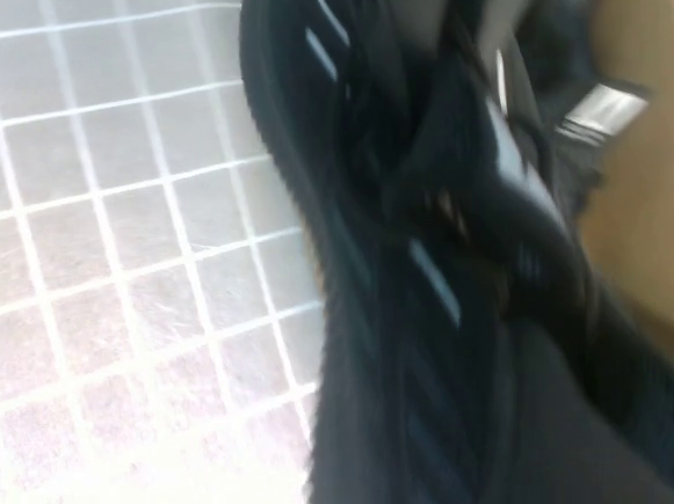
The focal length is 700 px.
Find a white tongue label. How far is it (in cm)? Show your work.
Position in the image: (607, 109)
Endpoints: (583, 98), (618, 132)
Span in the image = √((618 − 583)² + (132 − 98)²) = 49 px
Actual span ≈ 2.9 cm
Distance = focal length × actual span / span in the image = 700 × 2.9 / 49 = 41.4 cm
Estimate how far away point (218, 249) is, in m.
0.415
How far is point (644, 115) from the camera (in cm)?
42.5
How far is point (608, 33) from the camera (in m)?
0.439
